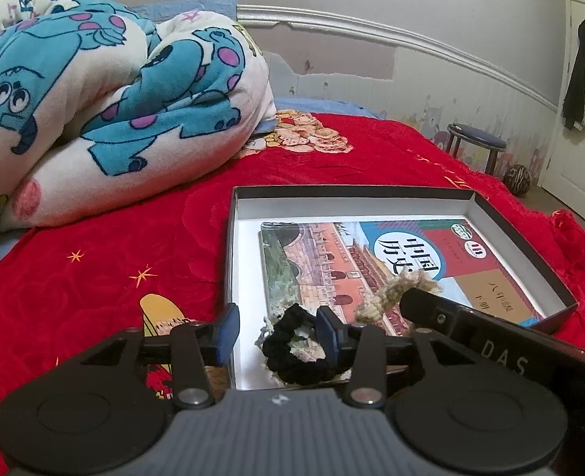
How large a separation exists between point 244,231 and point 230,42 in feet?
0.947

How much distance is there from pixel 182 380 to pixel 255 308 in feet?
0.531

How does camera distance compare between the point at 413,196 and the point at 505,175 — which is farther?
the point at 505,175

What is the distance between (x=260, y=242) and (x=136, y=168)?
0.179 meters

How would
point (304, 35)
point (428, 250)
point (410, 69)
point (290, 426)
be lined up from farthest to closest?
point (410, 69) > point (304, 35) > point (428, 250) > point (290, 426)

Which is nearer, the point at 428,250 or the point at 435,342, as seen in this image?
the point at 435,342

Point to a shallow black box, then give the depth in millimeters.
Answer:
(356, 190), 329 millimeters

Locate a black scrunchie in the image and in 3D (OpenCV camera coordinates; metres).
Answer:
(289, 357), at (-0.001, 0.063, 0.148)

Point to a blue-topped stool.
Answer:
(476, 139)

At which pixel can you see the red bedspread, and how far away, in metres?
[106,245], 0.267 metres

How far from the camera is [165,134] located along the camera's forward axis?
0.321 m

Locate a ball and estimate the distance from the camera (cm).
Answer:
[518, 180], 170.2 cm

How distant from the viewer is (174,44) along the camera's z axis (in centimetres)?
32.2

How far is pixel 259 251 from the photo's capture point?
0.909ft

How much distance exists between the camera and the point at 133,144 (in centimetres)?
30.6

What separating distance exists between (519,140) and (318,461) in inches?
101.83

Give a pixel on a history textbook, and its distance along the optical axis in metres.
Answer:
(364,260), 0.276 metres

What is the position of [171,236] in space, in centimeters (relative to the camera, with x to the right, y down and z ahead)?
(-12.7, -0.2, 29.1)

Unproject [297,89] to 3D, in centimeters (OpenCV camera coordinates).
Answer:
(2.6, -61.3, 111.9)

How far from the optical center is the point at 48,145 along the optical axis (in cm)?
26.2

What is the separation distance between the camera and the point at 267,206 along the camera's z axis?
1.035 feet

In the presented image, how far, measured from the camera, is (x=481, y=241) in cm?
31.2

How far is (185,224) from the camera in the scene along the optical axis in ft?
1.009
